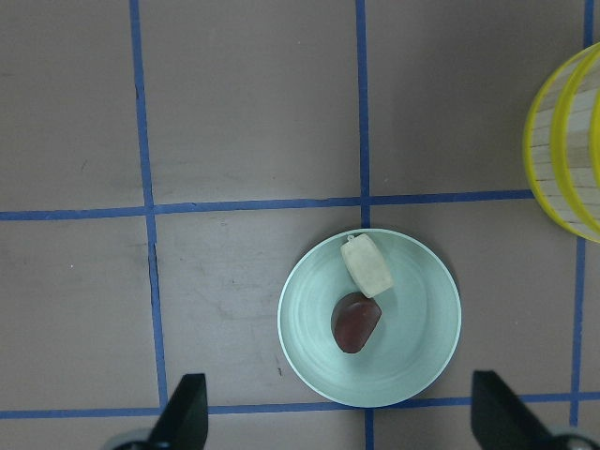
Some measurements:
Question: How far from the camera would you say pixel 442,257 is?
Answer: 48.8 centimeters

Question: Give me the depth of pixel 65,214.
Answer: 48.6 centimeters

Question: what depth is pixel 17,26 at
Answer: 46.4 centimeters

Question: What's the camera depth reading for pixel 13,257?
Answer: 49.2 centimeters

